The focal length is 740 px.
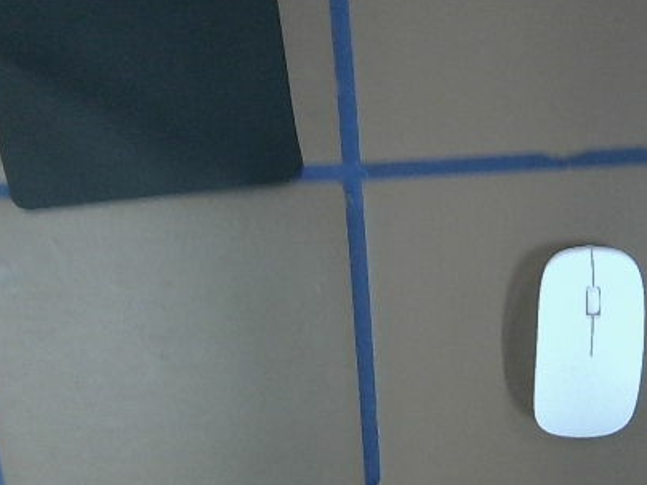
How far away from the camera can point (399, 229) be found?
0.413 meters

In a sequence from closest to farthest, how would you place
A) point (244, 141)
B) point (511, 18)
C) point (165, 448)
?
point (511, 18), point (244, 141), point (165, 448)

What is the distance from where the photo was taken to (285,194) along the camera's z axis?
1.366ft

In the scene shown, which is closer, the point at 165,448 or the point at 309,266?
the point at 309,266

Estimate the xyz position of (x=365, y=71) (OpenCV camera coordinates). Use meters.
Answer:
(0.023, -0.090, 0.396)

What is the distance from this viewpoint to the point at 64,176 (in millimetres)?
429

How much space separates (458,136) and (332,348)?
5.54 inches

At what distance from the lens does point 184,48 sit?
0.404 meters

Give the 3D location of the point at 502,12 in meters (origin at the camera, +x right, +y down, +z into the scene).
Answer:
(0.091, -0.118, 0.381)

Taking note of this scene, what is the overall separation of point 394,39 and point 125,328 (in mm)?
225

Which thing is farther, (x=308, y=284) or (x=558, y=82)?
(x=308, y=284)

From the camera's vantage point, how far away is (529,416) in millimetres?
427

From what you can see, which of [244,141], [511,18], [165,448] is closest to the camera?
[511,18]

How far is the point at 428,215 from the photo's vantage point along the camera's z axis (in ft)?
1.340

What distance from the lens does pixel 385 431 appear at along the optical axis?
44.1 centimetres

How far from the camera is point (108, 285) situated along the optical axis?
443 millimetres

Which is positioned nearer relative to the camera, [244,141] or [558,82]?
[558,82]

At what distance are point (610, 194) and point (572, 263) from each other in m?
0.042

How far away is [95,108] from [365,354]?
0.201 meters

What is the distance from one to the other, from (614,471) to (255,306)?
0.772 feet

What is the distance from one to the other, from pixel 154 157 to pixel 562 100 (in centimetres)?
22.1

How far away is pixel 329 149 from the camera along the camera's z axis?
408 millimetres

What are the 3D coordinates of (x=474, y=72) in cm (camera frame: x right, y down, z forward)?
(7.9, -8.9, 38.9)
